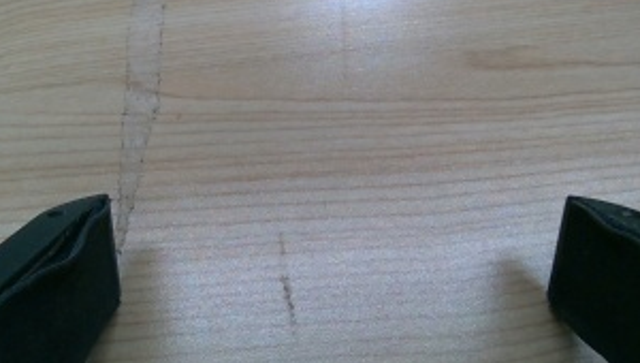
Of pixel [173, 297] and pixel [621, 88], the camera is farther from pixel [621, 88].
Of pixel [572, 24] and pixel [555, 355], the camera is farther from pixel [572, 24].
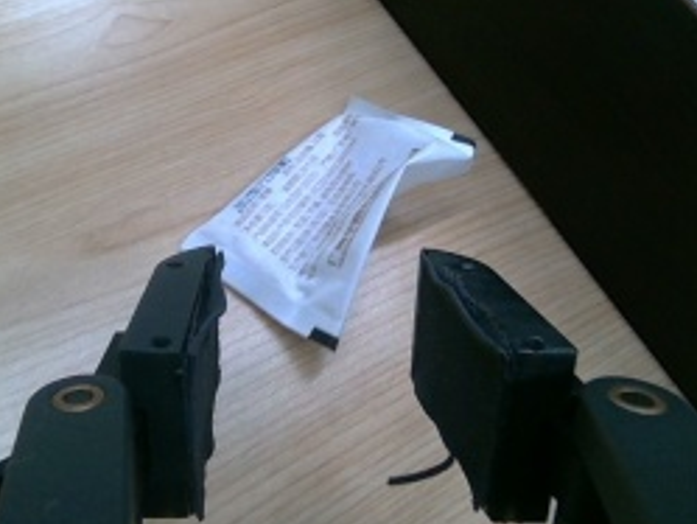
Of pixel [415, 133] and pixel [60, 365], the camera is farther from pixel [415, 133].
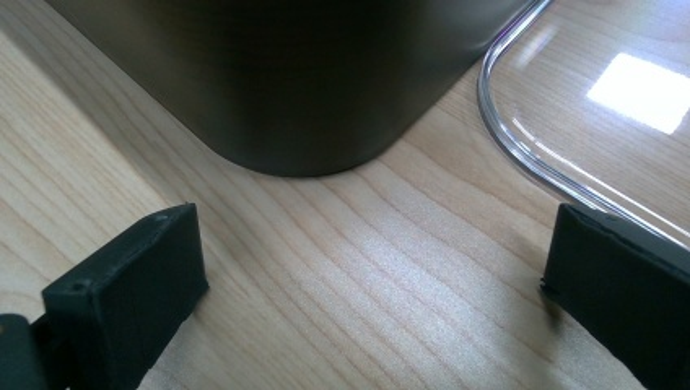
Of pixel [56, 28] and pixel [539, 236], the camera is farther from pixel [56, 28].
